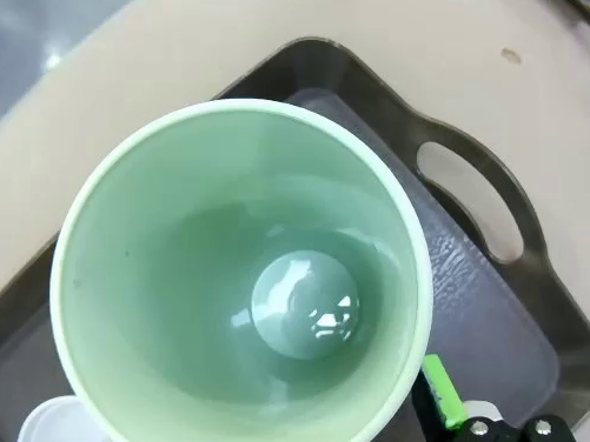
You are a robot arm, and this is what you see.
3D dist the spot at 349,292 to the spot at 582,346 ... 0.167 metres
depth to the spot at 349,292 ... 0.193 metres
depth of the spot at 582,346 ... 0.220 metres
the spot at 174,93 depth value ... 0.267 metres
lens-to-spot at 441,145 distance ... 0.257 metres
